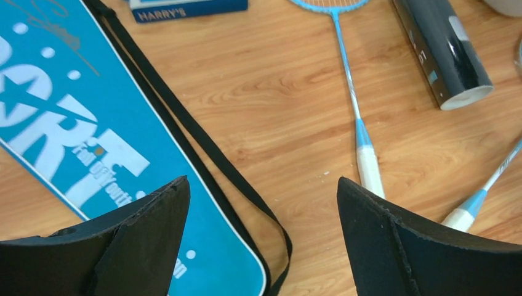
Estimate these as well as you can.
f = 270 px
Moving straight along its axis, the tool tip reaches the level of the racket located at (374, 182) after 109 millimeters.
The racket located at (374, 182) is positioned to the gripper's right.
